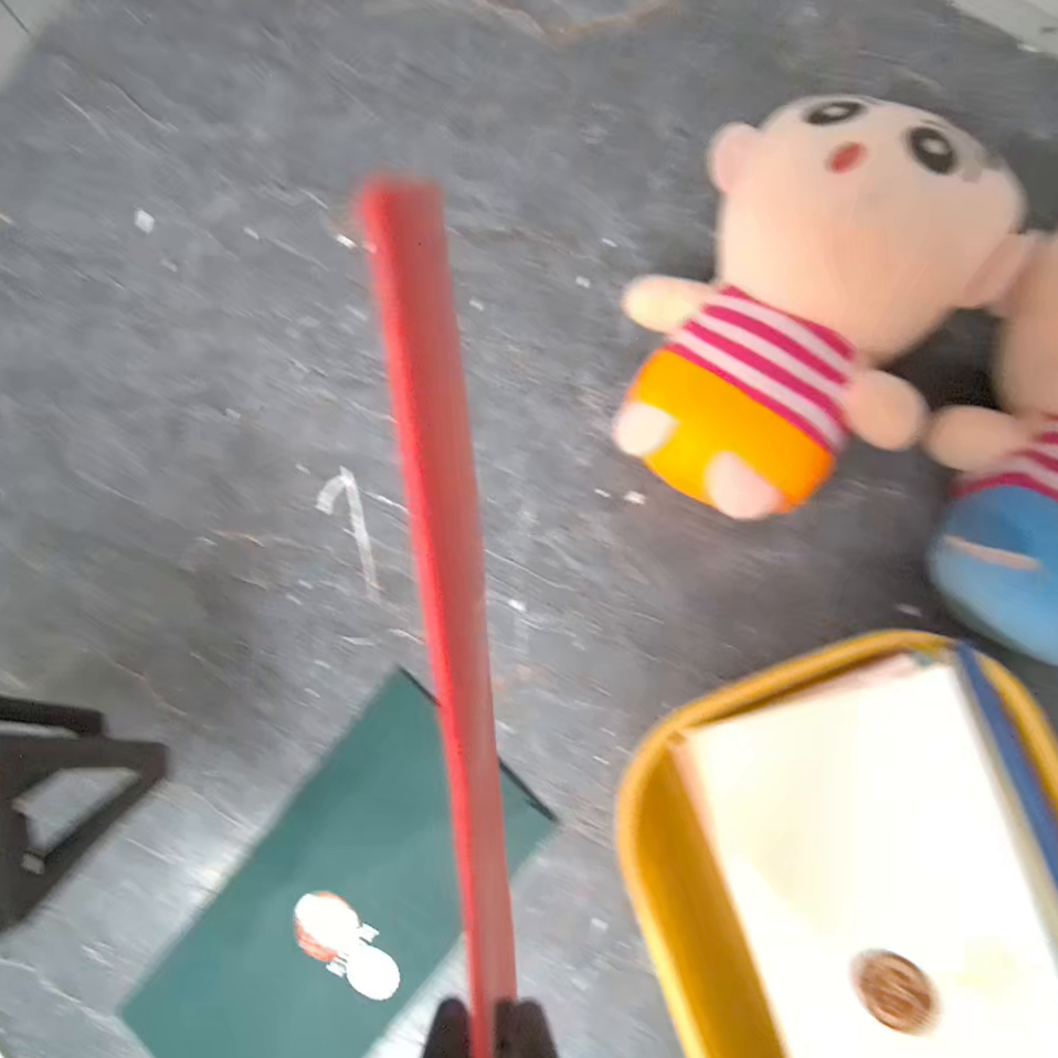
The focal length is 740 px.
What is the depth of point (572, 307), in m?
0.389
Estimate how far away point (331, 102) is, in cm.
42.6
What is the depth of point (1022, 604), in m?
0.280
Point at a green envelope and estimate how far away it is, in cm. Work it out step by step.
Pixel: (256, 1025)
Opposite edges: (246, 860), (412, 995)
Span in pixels = √((412 - 246)² + (995 - 860)²) = 214 px
Actual span ≈ 10.4 cm
Depth = focal length · actual span / span in pixels = 740 · 10.4 / 214 = 36.0 cm
